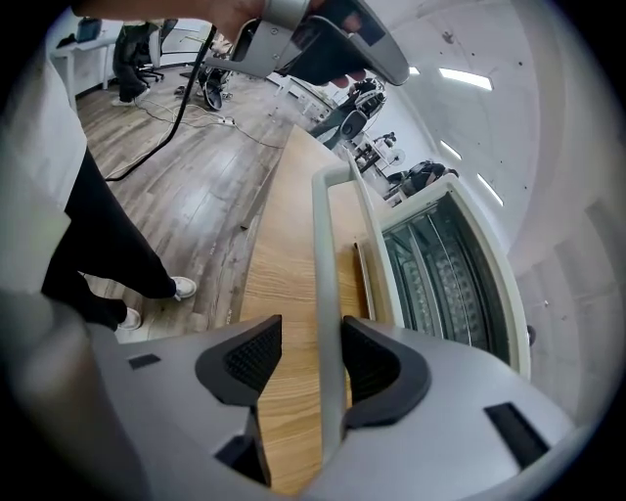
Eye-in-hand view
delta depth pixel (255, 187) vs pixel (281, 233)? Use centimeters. 102.1
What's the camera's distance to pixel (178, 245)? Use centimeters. 72.7
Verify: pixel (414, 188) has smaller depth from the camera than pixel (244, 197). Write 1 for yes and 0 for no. 0
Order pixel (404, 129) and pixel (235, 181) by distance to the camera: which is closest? pixel (235, 181)
